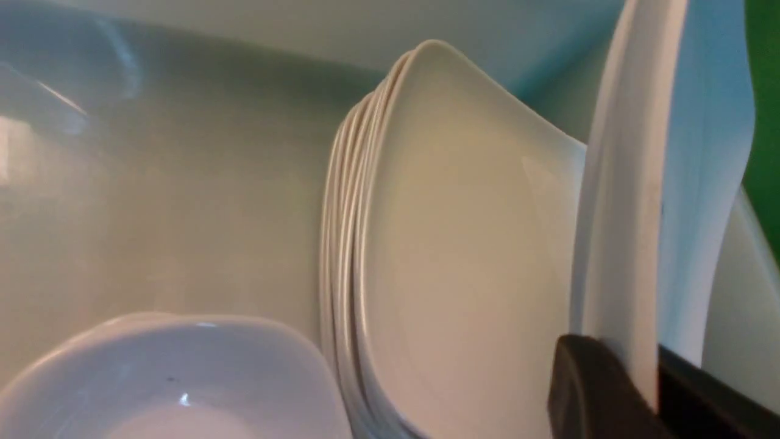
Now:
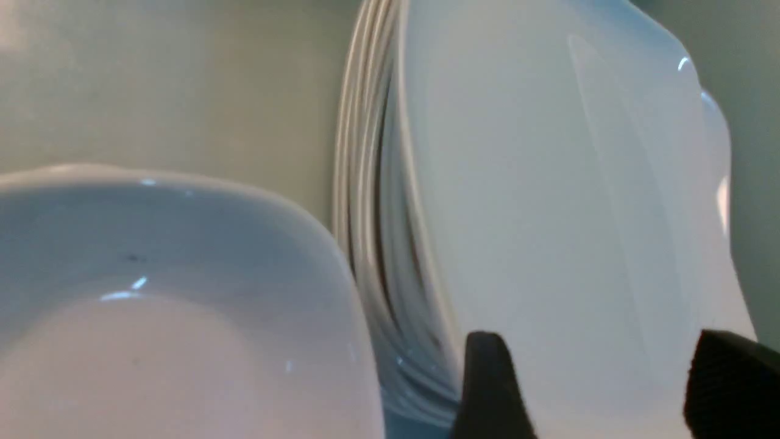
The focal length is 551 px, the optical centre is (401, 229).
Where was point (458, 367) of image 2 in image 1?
[415, 430]
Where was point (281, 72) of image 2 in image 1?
[266, 208]
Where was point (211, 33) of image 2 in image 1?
[210, 188]
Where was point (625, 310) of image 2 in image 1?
hidden
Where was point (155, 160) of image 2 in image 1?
[174, 293]
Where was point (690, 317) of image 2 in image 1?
hidden
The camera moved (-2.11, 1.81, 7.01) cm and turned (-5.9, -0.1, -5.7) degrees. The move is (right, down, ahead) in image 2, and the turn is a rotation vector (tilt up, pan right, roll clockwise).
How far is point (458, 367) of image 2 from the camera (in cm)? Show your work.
Same point in image 1: (415, 430)
Lens distortion: small
Without the rotation = (415, 430) rotated by (5.9, 0.1, 5.7) degrees = (399, 368)
Parallax in x = 399 - 458 = -59 px
Pixels from centre = 399 - 401 = -2 px
Depth = (focal length * move right - pixels from centre * move ahead) / parallax = (551 * (-2.11) - (-2) * 7.01) / (-59) = (-1162.61 - (-14.02)) / (-59) = -1148.59 / (-59) = 19.5 cm
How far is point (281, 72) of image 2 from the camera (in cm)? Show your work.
Same point in image 1: (266, 208)
Lens distortion: small
Without the rotation = (266, 208) rotated by (5.9, 0.1, 5.7) degrees = (271, 137)
Parallax in y = 137 - 72 = 65 px
Pixels from centre = 137 - 229 = -92 px
Depth = (focal length * move down - pixels from centre * move ahead) / parallax = (551 * 1.81 - (-92) * 7.01) / 65 = (997.31 - (-644.92)) / 65 = 1642.23 / 65 = 25.3 cm
